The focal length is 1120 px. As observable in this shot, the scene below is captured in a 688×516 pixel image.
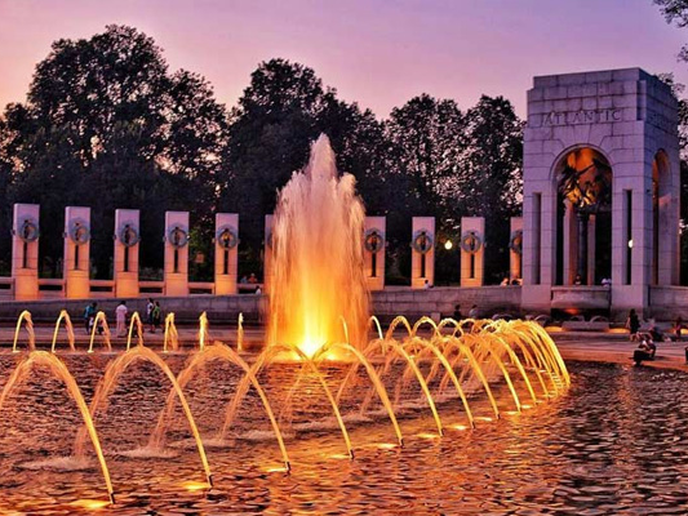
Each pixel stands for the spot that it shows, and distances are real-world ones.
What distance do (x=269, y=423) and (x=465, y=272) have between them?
3330 centimetres

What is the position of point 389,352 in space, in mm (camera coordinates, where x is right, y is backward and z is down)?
(1074, -26572, 2256)

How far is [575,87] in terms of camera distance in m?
43.4

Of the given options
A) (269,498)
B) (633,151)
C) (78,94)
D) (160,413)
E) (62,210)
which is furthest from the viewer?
(78,94)

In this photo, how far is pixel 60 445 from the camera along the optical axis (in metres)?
13.3

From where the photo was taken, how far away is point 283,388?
19.7 m

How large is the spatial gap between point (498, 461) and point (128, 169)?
5685cm

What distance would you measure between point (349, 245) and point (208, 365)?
771 centimetres

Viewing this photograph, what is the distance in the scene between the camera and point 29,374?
2185 cm

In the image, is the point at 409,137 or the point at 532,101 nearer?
the point at 532,101

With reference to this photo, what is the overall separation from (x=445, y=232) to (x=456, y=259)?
3.83m

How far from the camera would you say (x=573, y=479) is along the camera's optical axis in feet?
37.5

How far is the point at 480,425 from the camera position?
15.8 m

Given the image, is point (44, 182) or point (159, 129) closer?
point (44, 182)

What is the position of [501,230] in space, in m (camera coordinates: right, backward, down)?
(10.09, -71.56, -1.78)

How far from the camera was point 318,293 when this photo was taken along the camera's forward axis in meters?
29.5

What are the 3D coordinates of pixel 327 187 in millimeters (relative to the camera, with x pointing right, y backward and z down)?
(-473, -31535, -1984)

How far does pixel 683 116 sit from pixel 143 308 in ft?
133

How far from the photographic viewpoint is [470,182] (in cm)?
7495

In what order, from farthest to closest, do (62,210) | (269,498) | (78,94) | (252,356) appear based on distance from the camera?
(78,94) → (62,210) → (252,356) → (269,498)

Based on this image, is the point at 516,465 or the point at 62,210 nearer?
the point at 516,465

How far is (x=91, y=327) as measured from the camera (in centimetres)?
3593

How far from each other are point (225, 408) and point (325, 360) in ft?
30.3
